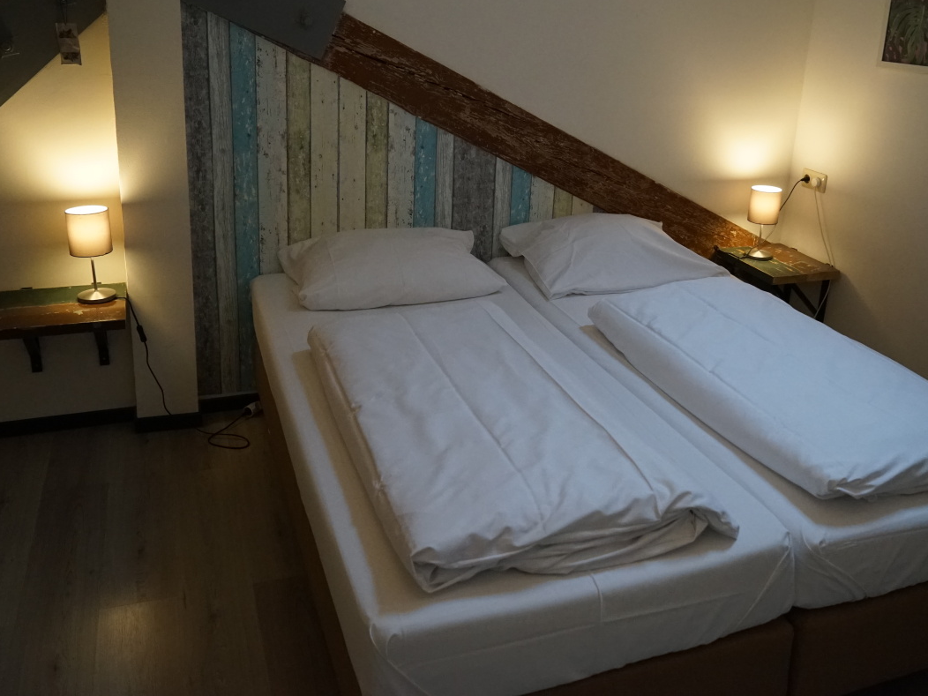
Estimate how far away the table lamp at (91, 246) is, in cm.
292.7
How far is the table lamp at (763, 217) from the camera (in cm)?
388.3
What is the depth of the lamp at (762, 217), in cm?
388.3
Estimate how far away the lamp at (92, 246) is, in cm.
292.7
